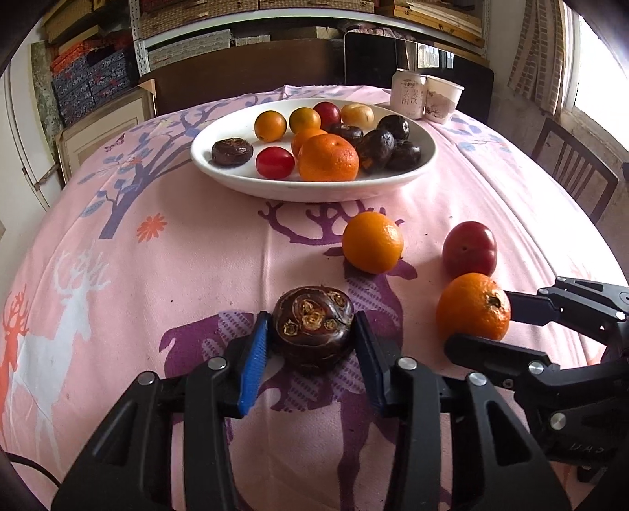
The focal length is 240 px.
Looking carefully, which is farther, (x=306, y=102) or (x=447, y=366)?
(x=306, y=102)

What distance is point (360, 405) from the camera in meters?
0.100

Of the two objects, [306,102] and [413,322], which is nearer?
[413,322]

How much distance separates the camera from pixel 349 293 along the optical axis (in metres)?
0.140

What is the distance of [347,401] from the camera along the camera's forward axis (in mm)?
101

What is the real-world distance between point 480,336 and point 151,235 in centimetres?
23.6

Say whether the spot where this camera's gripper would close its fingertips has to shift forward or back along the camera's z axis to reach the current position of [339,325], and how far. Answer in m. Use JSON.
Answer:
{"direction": "back", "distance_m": 0.028}

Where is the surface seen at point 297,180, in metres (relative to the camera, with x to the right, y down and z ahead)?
(-0.012, -0.068, 0.201)

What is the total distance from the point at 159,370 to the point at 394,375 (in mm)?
120

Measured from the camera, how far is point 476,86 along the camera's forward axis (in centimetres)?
89.9

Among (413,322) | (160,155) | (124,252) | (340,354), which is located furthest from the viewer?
(160,155)

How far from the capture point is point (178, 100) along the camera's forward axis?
2.588ft

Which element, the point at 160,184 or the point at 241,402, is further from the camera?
the point at 160,184

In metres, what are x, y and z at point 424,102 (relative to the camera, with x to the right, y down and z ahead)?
(0.203, -0.280, 0.332)

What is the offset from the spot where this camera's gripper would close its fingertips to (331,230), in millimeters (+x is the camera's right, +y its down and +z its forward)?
(15, -55, 40)

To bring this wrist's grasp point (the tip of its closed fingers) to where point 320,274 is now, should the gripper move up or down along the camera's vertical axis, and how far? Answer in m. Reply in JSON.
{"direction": "up", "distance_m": 0.025}

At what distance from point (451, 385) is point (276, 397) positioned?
7.9 centimetres

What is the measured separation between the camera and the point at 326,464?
0.081 m

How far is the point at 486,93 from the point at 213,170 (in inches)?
63.50

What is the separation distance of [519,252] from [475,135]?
28.6cm

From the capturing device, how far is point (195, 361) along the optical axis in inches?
4.39

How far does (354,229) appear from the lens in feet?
0.435

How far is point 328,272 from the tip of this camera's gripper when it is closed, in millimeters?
34

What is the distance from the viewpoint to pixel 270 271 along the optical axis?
5.88 inches

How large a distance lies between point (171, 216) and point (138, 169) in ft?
0.516

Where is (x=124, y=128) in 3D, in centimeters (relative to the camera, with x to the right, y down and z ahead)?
(-85.2, -59.2, 72.9)

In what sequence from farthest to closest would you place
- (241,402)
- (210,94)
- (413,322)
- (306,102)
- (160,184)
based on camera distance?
(210,94) > (306,102) > (160,184) > (413,322) > (241,402)
